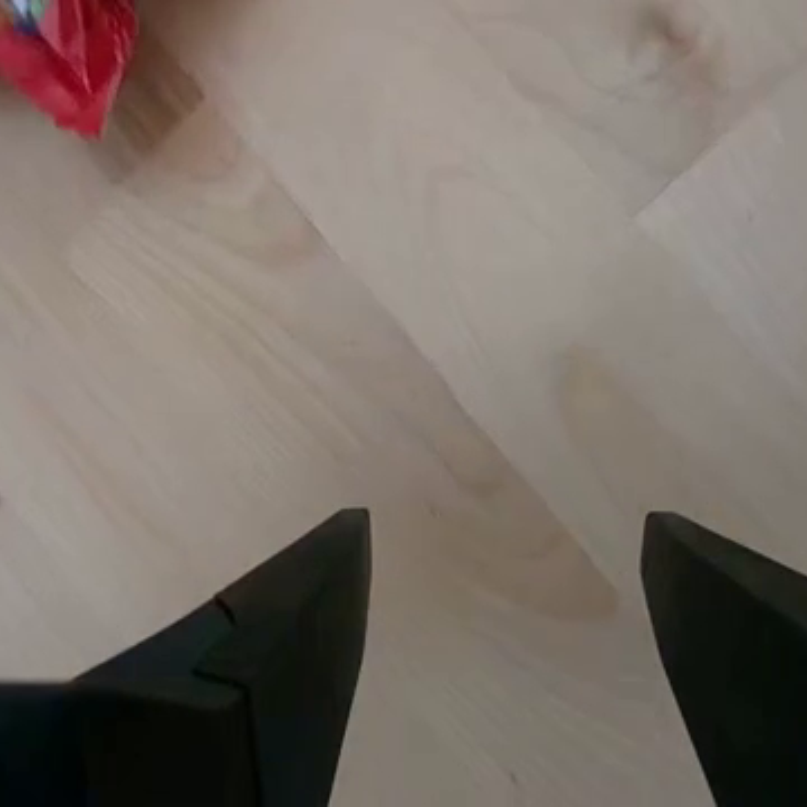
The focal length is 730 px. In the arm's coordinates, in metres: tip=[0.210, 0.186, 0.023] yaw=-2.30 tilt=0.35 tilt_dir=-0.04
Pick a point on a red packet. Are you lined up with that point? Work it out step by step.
Red packet: pixel (52, 43)
Where the gripper would land: (538, 491)
Offset right in the image ≈ -0.087 m
Offset up in the image ≈ 0.083 m
Image right, in the arm's axes = (cos(yaw), sin(yaw)) = (cos(-2.30), sin(-2.30)) = (-0.666, -0.746)
Image up, in the arm's axes = (-sin(yaw), cos(yaw)) = (0.746, -0.666)
Move = offset right × image right + offset up × image up = -0.087 × (-0.666, -0.746) + 0.083 × (0.746, -0.666) = (0.120, 0.010) m
Goal = tip + move = (0.210, 0.186) + (0.120, 0.010) = (0.330, 0.196) m
Distance to move = √(0.120² + 0.010²) = 0.120 m
Lined up (within 0.02 m)? 0.120 ≥ 0.02, so no
